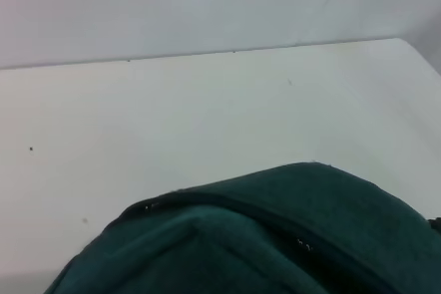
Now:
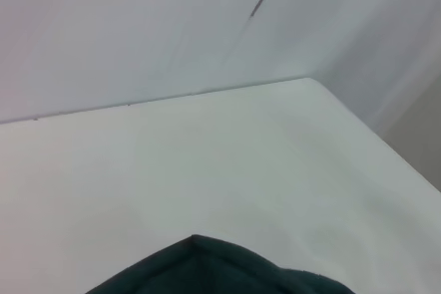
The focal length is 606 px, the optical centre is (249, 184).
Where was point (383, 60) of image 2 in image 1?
out of view
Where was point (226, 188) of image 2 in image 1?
[313, 141]
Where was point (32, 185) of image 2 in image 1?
[134, 121]
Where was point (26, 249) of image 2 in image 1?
[129, 179]
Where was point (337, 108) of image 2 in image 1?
[426, 70]
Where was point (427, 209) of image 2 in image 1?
out of view
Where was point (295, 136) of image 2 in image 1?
[382, 95]
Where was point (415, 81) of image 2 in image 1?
out of view
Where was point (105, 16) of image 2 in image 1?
out of view
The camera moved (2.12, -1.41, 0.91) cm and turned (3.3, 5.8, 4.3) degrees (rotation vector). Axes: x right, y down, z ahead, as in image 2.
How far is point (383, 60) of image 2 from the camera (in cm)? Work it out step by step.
Match in image 1: out of view, so can't triangulate
Depth by eye ≈ 104.1 cm
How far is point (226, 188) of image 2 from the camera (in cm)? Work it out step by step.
Match in image 1: (313, 141)
Lens distortion: small
With the camera's turn undone = (313, 141) rotated by (-3.3, -5.8, -4.3) degrees = (249, 174)
Parallax in x = 249 − 226 = 23 px
Pixels from centre = 249 − 249 = 0 px
Depth = (focal length × move right − pixels from centre × move ahead) / parallax = (606 × 2.12 − 0 × 0.91) / 23 = (1284.72 − 0) / 23 = 1284.72 / 23 = 55.9 cm
